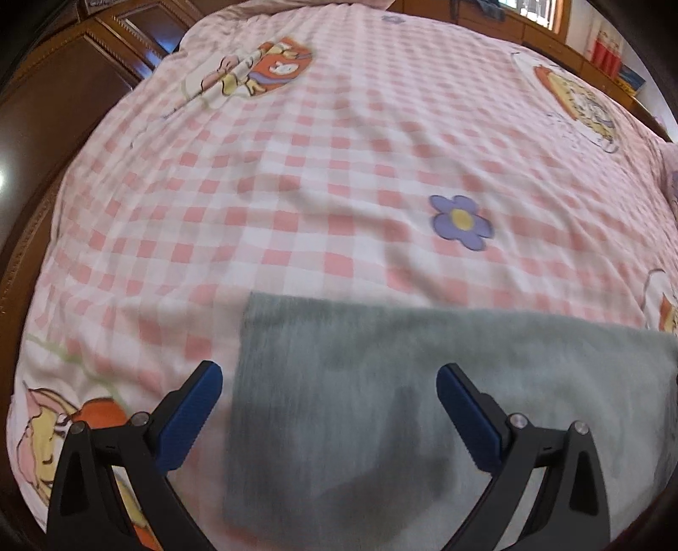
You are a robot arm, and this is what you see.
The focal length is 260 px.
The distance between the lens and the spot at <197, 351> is 13 cm.
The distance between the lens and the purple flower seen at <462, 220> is 16 cm.
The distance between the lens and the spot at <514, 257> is 15 cm.
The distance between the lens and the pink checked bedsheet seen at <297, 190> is 18 cm.
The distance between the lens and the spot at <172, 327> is 13 cm.
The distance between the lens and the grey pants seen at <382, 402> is 12 cm.
